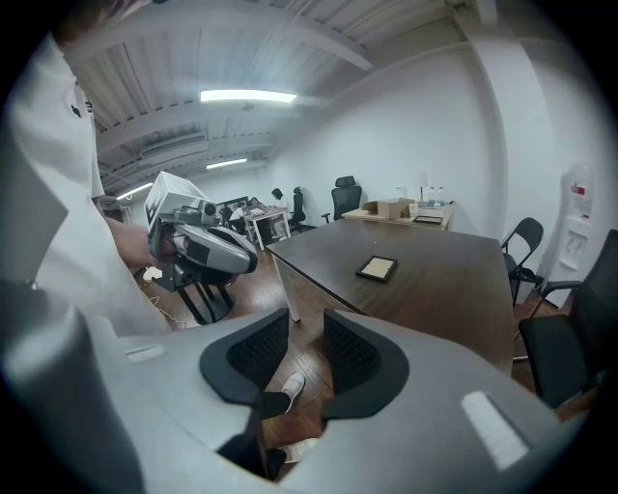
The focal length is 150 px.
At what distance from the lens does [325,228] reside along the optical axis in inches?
42.50

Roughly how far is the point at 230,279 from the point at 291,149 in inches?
142.25

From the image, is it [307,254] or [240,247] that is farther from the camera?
[307,254]

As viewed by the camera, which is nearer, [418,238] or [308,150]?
[418,238]

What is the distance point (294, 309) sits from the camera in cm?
103.8

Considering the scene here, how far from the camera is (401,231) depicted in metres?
0.763

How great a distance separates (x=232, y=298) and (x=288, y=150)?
10.798 ft

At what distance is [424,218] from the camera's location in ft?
2.789

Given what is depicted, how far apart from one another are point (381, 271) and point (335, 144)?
234.8 centimetres

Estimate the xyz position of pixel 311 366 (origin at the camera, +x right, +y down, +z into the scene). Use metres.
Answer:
(0.011, 0.747, 0.743)

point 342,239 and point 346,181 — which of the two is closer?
point 342,239

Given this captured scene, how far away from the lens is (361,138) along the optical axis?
169.4 cm

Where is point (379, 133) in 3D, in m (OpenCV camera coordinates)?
(0.877, -1.403, 1.488)

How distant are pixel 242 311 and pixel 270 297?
1.009 ft

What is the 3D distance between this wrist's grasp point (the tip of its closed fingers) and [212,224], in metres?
0.179

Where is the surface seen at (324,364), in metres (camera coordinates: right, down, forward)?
(0.093, 0.734, 0.745)

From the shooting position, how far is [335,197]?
216.0cm

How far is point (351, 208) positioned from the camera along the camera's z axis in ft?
6.905

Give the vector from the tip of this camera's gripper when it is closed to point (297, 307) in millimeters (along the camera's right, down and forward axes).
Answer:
(-99, 514, 1144)

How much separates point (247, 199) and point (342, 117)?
394.4 centimetres

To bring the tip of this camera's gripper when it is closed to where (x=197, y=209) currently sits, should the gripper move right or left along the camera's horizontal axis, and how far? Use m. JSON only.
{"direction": "left", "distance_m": 0.150}

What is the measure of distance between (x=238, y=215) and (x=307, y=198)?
2197mm

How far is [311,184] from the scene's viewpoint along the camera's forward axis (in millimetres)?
2904

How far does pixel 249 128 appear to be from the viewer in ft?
8.893

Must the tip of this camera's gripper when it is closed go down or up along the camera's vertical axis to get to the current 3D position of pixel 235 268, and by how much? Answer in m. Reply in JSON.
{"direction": "up", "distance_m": 0.026}

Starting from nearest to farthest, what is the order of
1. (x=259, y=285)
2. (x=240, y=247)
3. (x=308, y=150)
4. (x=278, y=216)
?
1. (x=240, y=247)
2. (x=259, y=285)
3. (x=308, y=150)
4. (x=278, y=216)

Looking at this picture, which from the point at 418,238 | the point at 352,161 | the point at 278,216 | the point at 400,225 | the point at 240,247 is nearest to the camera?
the point at 240,247
